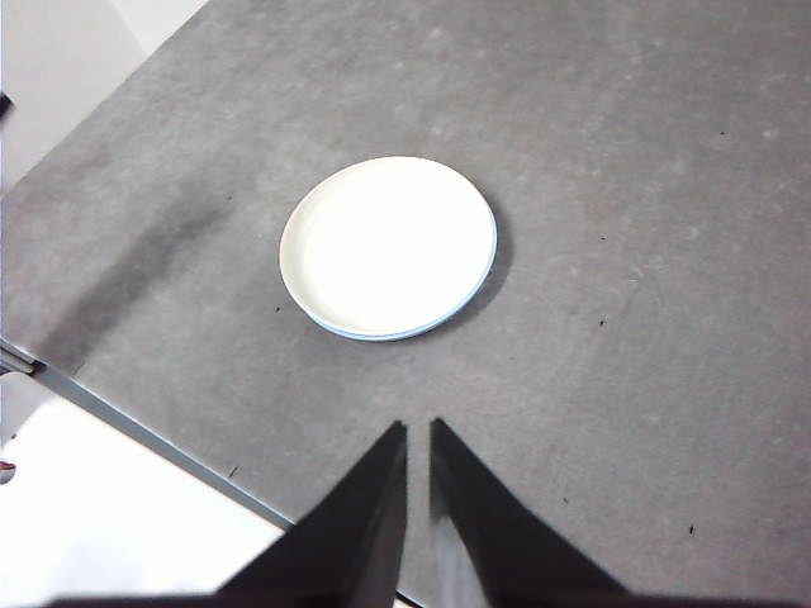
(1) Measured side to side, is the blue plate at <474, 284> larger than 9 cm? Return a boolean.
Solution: true
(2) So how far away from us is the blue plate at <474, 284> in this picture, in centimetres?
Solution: about 49.9 cm
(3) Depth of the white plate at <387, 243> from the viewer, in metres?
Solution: about 0.548 m
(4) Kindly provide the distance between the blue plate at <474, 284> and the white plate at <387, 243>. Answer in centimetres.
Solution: about 10.1 cm
